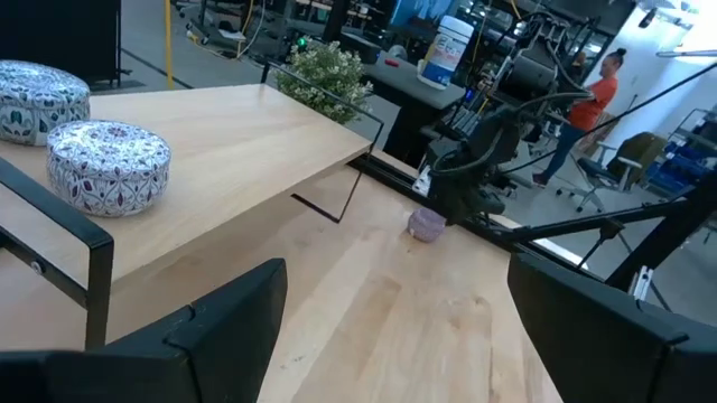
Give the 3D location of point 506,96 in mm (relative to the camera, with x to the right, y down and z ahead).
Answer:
(205, -153, 510)

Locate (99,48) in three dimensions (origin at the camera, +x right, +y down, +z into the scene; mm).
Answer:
(-1696, -1011, 2316)

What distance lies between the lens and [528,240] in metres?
0.728

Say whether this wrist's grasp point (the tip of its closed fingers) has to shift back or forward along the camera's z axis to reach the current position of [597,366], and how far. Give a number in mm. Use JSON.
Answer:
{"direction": "back", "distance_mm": 37}

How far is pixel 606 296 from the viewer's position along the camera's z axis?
7.6 centimetres

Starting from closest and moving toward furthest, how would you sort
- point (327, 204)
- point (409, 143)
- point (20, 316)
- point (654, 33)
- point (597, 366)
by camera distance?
point (597, 366)
point (20, 316)
point (327, 204)
point (409, 143)
point (654, 33)

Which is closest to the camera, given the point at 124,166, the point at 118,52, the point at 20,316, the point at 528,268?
the point at 528,268

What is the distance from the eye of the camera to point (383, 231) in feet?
2.040

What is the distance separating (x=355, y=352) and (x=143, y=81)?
3078mm

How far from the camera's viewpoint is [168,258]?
0.712 ft

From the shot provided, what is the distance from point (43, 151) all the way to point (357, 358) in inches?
12.72

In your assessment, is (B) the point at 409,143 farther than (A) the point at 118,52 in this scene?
No

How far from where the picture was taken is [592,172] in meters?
4.477

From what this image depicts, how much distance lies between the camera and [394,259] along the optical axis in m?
0.564

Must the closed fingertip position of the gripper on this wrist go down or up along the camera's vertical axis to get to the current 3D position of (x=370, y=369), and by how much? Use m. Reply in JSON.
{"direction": "down", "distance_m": 0.154}

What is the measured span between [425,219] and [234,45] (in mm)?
4348

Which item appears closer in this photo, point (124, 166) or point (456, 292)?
point (124, 166)

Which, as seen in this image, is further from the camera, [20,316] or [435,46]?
[435,46]

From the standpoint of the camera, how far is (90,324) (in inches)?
7.19

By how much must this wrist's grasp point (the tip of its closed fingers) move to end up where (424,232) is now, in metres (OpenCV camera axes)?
(0.099, 0.028, 0.525)

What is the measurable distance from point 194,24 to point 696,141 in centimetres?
606.0

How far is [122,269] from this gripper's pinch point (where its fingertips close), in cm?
16.3

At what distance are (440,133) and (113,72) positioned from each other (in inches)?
99.68

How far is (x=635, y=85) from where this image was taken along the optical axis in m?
4.381

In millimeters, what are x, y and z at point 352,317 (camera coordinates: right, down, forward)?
(-11, 133, 430)

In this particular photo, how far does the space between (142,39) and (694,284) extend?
18.807ft

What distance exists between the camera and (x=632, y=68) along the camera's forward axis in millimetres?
4356
